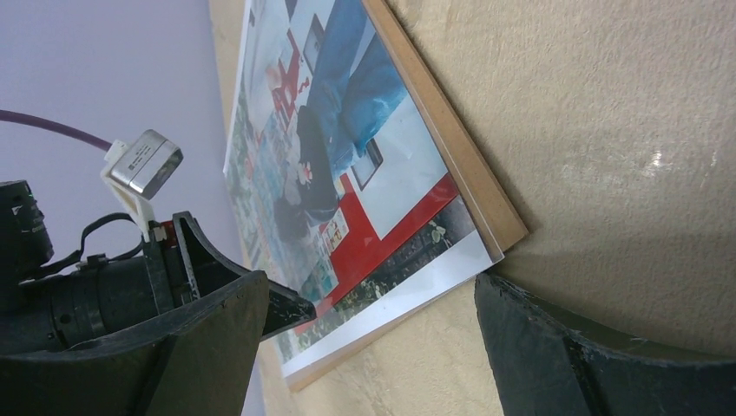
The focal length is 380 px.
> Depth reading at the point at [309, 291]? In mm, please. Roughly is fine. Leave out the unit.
325
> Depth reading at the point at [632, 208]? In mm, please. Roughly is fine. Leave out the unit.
99
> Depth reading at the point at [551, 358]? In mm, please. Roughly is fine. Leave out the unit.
85
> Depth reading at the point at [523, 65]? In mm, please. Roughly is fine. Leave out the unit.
120
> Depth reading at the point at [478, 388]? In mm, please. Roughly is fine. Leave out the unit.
165
